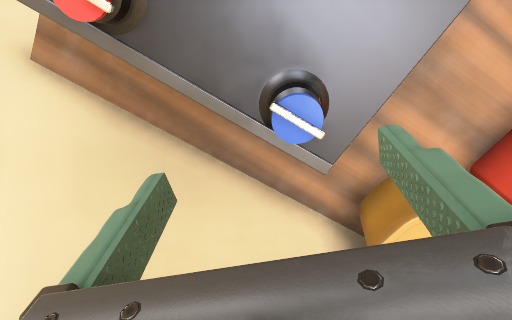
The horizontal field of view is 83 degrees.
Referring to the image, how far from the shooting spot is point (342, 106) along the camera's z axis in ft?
0.88

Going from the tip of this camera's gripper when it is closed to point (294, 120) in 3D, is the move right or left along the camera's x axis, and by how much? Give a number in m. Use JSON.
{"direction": "right", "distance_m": 0.024}

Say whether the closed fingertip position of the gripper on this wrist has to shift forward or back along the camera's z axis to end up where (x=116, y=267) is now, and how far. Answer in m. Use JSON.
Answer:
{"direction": "back", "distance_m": 0.048}

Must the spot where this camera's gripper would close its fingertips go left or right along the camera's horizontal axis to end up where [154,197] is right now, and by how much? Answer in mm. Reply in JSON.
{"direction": "left", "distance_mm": 56}

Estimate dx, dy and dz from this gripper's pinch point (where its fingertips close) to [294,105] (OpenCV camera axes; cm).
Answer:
(2.3, -4.7, 7.5)

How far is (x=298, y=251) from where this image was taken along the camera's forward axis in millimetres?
287

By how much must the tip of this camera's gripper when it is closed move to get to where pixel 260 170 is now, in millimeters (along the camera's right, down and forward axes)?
(-2, 9, 196)

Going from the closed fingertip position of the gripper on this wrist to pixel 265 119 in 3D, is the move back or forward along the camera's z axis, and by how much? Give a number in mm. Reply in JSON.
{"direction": "forward", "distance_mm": 122}

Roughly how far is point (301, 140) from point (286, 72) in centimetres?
6.3

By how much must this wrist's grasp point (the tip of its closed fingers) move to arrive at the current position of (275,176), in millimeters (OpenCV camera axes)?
(17, 16, 199)

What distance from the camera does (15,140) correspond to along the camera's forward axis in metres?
0.21

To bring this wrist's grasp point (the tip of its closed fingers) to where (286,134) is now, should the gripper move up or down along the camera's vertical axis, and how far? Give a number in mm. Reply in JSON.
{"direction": "up", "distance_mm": 25}

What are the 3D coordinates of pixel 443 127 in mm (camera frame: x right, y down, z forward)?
(203, -35, 314)

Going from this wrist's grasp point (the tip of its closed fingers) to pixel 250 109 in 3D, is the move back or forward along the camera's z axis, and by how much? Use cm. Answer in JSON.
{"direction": "forward", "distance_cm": 12.0}

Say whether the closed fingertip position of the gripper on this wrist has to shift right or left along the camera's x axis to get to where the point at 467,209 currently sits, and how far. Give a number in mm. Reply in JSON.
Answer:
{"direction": "right", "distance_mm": 52}

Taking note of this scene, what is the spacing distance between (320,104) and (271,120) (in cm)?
4.4

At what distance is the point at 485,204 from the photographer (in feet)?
0.26

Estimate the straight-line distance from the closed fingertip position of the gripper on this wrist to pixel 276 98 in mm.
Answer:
107

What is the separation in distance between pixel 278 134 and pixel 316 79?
2.48 inches

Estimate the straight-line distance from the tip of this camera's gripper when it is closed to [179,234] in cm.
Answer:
11.0
